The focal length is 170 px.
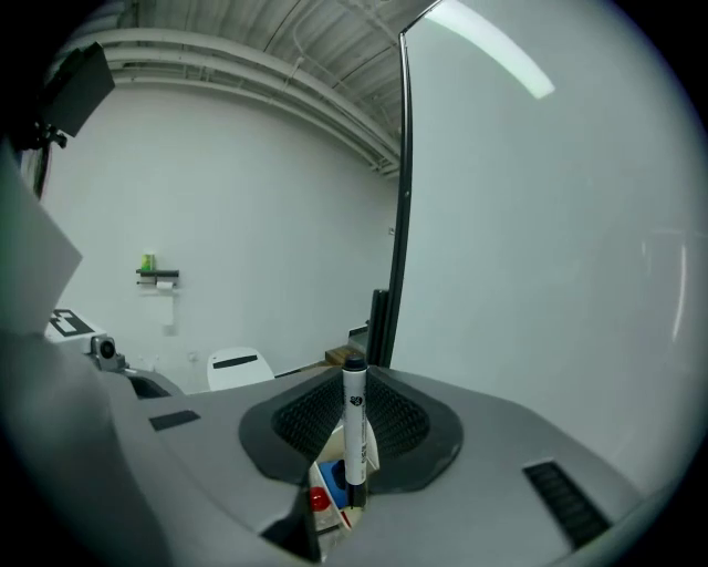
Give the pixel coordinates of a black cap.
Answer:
(354, 363)

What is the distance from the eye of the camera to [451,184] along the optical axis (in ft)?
0.448

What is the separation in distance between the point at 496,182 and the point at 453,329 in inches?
5.22

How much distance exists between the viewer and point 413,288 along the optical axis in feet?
0.601

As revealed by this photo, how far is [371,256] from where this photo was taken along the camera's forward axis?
2.082 metres

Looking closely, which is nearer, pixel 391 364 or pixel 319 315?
pixel 391 364

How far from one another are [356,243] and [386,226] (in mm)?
630

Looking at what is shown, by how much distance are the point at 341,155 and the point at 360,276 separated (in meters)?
1.412

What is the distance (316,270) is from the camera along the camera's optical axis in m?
1.589

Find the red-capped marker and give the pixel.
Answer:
(320,502)

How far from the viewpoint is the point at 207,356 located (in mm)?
972

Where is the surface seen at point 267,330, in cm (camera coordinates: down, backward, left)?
(41.7, -131.1, 74.8)

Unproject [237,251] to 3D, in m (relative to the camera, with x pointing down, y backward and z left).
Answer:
(-0.226, -1.096, 0.879)

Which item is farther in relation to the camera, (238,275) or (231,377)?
(238,275)

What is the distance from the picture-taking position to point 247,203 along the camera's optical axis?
1.093 meters

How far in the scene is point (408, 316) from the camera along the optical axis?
18.6 centimetres

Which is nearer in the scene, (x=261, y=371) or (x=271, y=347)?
(x=261, y=371)

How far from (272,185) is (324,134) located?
86.9 centimetres

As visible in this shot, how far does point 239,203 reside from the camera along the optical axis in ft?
3.452
